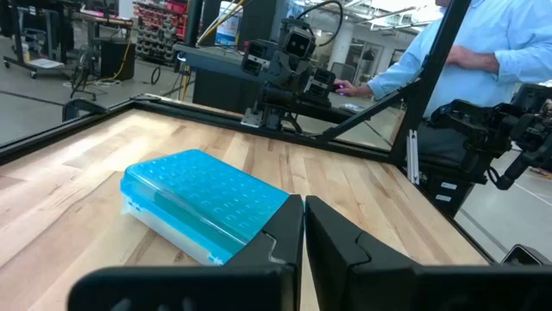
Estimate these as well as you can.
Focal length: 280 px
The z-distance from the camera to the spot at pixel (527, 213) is 205 centimetres.
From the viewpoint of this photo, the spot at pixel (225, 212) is 29 centimetres away.
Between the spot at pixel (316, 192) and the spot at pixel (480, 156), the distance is 50 centimetres.
